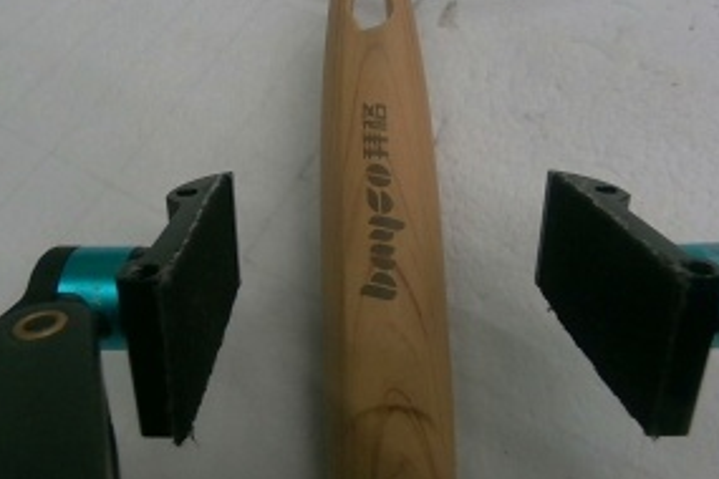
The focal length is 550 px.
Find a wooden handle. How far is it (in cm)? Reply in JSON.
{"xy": [382, 255], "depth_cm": 9.7}
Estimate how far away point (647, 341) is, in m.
0.069
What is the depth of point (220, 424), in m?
0.105
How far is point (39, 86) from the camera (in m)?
0.148
